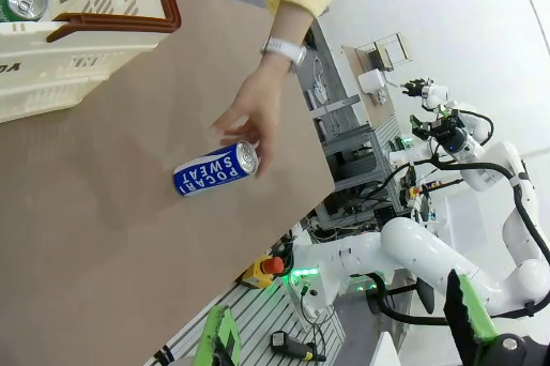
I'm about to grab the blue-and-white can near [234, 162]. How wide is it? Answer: About 48mm.
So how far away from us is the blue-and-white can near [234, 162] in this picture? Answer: That's 531mm.
